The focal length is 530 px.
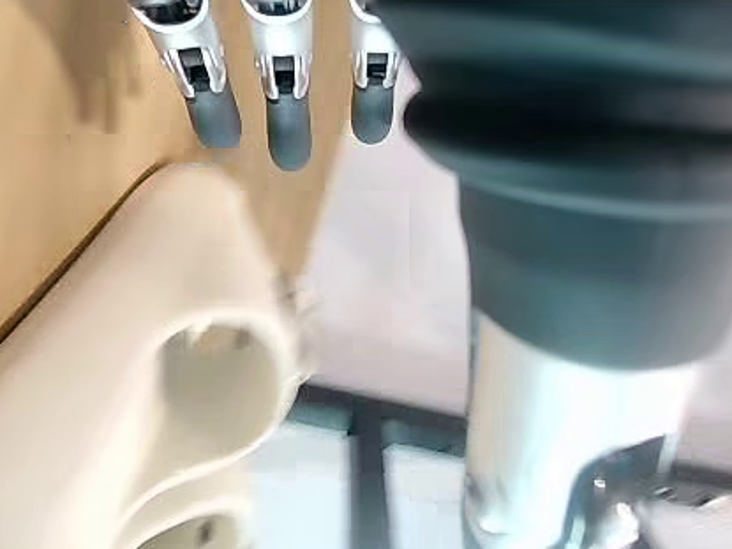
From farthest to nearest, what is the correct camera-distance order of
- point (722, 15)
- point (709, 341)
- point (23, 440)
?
point (23, 440), point (709, 341), point (722, 15)

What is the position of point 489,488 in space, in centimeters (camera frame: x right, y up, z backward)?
(2.0, -3.4, -9.1)

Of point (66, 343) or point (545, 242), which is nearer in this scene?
point (545, 242)

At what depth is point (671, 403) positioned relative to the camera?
70 mm

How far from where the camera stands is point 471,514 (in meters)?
0.10

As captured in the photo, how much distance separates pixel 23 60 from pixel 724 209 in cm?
10.7

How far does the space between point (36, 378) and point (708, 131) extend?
0.13 metres

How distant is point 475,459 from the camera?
0.09m

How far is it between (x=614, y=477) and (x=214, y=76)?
10.4 centimetres

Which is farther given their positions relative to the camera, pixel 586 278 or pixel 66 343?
pixel 66 343

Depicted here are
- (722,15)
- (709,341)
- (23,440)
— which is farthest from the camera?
(23,440)

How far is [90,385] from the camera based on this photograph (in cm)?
12.1

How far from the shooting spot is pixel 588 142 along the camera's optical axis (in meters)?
0.06

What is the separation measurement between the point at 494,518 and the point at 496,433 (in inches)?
0.76

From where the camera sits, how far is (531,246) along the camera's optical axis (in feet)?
0.20

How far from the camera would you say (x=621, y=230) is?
0.189ft

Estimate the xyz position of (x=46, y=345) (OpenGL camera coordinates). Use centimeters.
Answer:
(-7.5, -1.7, -11.9)

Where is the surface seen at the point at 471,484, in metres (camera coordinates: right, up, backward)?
(0.018, -0.036, -0.097)

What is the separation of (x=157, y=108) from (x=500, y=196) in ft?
0.40

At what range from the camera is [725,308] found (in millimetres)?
69

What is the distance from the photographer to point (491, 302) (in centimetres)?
7.0

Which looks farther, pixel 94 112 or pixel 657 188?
pixel 94 112
